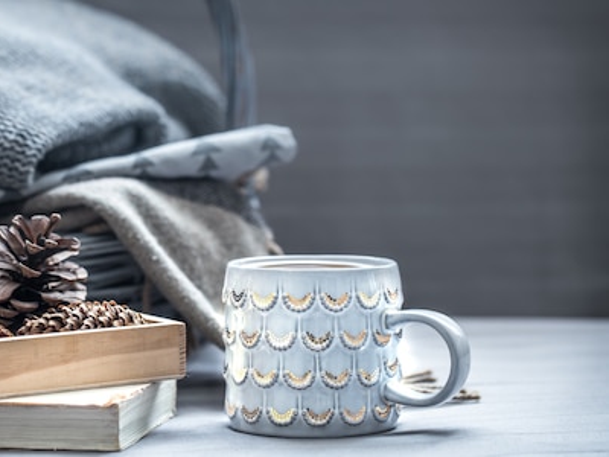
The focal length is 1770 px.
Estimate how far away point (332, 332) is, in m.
0.927
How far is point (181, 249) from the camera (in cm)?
113.5
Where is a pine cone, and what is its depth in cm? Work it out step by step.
Pixel: (81, 319)
Edge pixels: (17, 331), (140, 314)
Size in the image = √((140 - 17)² + (331 - 314)²) = 124 px
Physical size ≈ 6.8 cm
Depth = focal length × physical size / size in the image = 1770 × 6.8 / 124 = 97.1 cm
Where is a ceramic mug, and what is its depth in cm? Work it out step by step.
Pixel: (323, 345)
Edge pixels: (226, 335), (469, 363)
Size in the image = √((469 - 226)² + (363 - 335)²) = 245 px
Physical size ≈ 12.9 cm
Depth = focal length × physical size / size in the image = 1770 × 12.9 / 245 = 93.2 cm
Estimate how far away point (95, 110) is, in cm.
119.2
